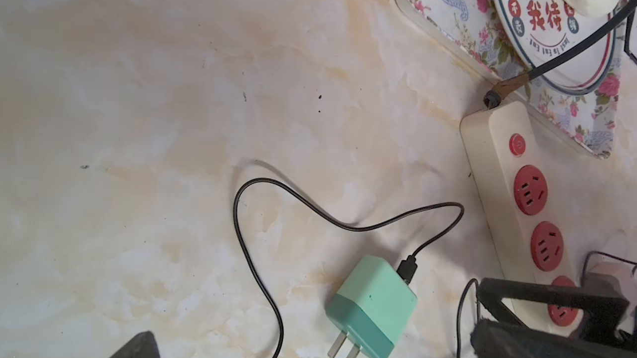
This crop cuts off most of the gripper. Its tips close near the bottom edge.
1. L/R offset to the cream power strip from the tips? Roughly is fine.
Estimate: 14 centimeters right.
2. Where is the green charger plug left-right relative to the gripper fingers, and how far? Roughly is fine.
That's 3 centimeters right.
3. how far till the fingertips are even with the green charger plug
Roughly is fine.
That'd be 8 centimeters.
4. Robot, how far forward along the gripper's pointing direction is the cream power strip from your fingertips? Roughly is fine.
Around 17 centimeters to go.
